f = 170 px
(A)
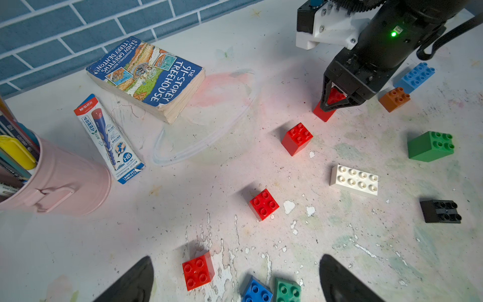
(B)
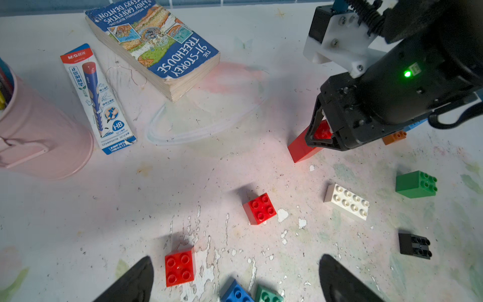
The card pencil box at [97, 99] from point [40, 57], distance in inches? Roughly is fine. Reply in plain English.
The card pencil box at [97, 99] and point [40, 57] are 6 inches apart.
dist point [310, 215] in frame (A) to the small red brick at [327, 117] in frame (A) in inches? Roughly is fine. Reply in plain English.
As the crow flies, point [310, 215] in frame (A) to the small red brick at [327, 117] in frame (A) is 7 inches.
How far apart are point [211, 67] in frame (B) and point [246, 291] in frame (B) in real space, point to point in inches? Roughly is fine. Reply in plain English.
The segment joining point [211, 67] in frame (B) and point [246, 291] in frame (B) has a length of 14 inches.
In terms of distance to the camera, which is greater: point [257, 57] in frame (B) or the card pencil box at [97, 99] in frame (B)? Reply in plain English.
Comparing the card pencil box at [97, 99] in frame (B) and point [257, 57] in frame (B), the more distant object is point [257, 57] in frame (B).
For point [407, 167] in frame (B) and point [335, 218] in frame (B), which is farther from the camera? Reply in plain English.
Between point [335, 218] in frame (B) and point [407, 167] in frame (B), the one that lies farther from the camera is point [407, 167] in frame (B).
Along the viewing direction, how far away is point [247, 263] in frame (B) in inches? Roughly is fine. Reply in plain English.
Point [247, 263] in frame (B) lies at roughly 10 inches from the camera.
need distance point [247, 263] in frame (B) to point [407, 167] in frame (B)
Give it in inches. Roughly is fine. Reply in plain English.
The Euclidean distance from point [247, 263] in frame (B) to point [407, 167] in frame (B) measures 14 inches.
